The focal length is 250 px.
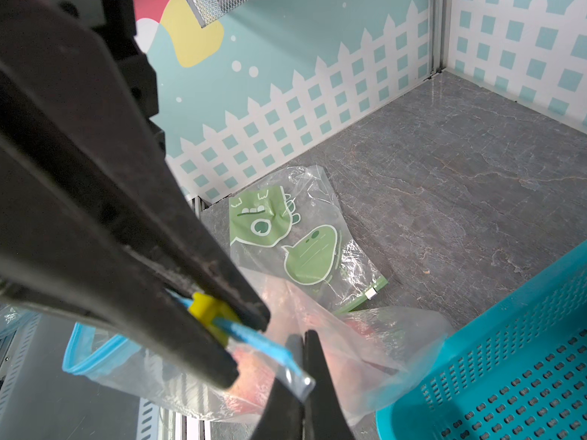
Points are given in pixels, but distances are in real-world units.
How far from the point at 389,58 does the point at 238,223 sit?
53.7 centimetres

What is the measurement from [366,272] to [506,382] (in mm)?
196

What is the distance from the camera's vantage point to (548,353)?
0.892ft

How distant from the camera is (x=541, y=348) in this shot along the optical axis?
0.905 feet

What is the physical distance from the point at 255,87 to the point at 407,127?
35.4 centimetres

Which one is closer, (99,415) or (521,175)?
(521,175)

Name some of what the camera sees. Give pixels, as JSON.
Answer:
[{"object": "blue zipper", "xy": [255, 342]}]

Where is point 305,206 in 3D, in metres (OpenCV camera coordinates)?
(0.027, -0.028, 0.531)

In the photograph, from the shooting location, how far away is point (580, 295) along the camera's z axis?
25.8 centimetres

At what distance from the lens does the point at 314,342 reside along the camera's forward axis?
3.61 inches

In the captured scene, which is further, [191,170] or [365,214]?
[191,170]

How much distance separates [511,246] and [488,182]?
11.3 cm

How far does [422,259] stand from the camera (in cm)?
38.3

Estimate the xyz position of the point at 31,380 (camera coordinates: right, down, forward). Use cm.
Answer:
(-53.8, 30.7, 54.5)

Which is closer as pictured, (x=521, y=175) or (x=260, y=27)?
(x=521, y=175)

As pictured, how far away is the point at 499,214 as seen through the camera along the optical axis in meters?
0.374

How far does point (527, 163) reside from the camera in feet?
1.311

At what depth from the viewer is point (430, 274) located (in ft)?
1.200
